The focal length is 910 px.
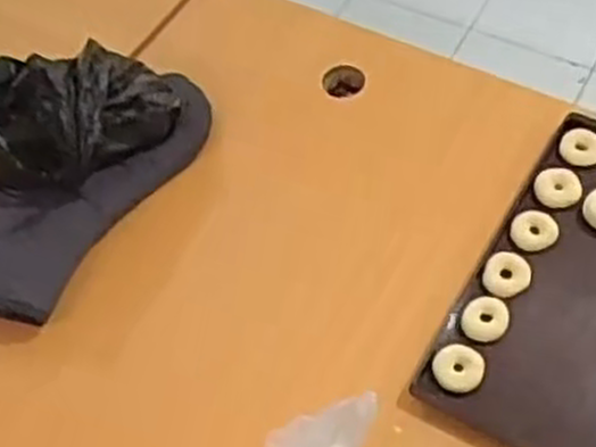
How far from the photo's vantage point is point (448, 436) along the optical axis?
0.777 meters

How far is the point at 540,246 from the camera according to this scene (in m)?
0.873

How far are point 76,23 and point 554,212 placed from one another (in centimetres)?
62.5

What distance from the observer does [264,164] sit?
0.978 meters

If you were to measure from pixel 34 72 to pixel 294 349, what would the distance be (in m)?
0.358

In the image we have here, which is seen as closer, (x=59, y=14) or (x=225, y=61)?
(x=225, y=61)

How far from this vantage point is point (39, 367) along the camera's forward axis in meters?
0.904

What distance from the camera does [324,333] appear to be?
95.1 cm

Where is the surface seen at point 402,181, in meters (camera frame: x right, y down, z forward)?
(0.114, -0.046, 0.991)

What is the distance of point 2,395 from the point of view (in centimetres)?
90.0

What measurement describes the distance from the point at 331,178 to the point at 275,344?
0.187 m

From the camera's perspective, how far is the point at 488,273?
859mm

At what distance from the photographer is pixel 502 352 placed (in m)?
0.825

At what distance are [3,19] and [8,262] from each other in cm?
40.6

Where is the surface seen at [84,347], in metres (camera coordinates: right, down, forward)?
(-0.204, 0.121, 0.913)

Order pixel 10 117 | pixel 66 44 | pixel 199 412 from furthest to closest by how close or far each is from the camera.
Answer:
1. pixel 66 44
2. pixel 199 412
3. pixel 10 117

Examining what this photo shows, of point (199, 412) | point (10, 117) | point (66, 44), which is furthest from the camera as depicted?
point (66, 44)

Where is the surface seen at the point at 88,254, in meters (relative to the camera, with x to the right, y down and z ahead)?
(-0.201, 0.031, 0.924)

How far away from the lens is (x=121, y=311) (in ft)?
3.021

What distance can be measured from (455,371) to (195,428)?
28.0cm

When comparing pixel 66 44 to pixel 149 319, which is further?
pixel 66 44

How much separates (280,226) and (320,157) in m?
0.088

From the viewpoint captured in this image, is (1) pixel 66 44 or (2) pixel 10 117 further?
(1) pixel 66 44
